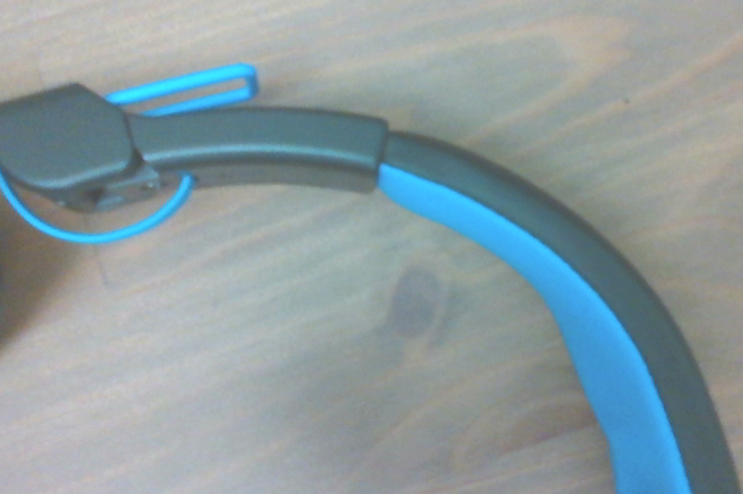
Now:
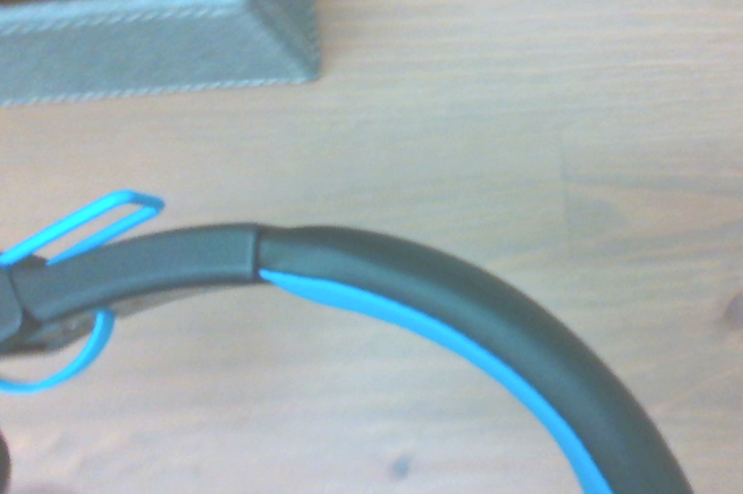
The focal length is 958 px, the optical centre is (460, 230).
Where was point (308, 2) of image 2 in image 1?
out of view
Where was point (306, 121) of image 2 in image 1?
out of view
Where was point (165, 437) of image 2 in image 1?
out of view
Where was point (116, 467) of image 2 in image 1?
out of view
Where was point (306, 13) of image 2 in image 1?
out of view
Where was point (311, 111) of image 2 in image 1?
out of view
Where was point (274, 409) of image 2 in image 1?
out of view
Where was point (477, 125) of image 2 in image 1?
out of view
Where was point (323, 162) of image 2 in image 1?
out of view
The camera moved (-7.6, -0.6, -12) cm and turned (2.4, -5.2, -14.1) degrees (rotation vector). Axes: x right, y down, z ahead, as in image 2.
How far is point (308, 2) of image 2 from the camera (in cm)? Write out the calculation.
Match in image 1: out of view, so can't triangulate
Estimated depth ≈ 28.5 cm
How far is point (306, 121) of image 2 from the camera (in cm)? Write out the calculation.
Match in image 1: out of view, so can't triangulate
Estimated depth ≈ 29.1 cm
